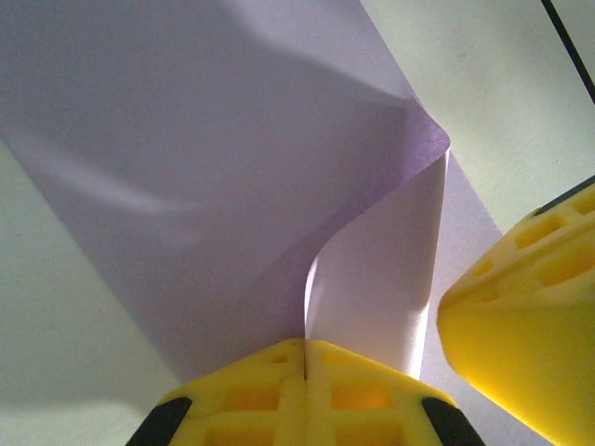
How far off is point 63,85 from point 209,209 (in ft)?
0.145

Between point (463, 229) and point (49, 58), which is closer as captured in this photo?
point (49, 58)

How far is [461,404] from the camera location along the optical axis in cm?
10.8

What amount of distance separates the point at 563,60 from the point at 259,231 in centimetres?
12.0

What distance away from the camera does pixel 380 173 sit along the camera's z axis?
0.105m

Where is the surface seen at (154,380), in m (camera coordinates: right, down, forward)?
(-0.034, 0.037, 0.087)

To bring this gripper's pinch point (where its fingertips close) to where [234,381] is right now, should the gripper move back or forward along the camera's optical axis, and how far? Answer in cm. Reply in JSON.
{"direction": "back", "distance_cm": 2.3}

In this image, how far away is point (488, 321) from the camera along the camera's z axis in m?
0.070

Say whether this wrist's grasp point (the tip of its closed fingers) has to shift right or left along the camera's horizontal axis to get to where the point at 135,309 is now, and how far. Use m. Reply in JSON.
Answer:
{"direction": "left", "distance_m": 0.040}

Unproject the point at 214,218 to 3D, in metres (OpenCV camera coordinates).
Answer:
(-0.021, -0.002, 0.093)

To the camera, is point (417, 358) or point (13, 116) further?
point (417, 358)

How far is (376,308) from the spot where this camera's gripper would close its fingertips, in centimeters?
2.5

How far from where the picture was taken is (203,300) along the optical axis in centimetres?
9.1

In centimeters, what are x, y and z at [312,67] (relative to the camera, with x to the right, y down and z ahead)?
(0.5, -4.4, 10.1)

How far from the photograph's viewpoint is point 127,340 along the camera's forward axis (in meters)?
0.086

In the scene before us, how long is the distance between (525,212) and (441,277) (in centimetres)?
3.8

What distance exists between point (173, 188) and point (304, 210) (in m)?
0.034

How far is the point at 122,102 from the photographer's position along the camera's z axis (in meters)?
0.089

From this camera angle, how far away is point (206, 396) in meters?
0.065

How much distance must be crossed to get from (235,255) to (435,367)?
0.218 ft

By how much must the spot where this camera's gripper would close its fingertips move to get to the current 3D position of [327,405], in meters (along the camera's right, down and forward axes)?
(0.004, -0.003, -0.031)

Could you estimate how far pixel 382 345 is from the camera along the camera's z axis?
10.2 cm

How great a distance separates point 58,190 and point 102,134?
0.054 feet

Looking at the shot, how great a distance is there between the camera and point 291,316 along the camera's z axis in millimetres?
96
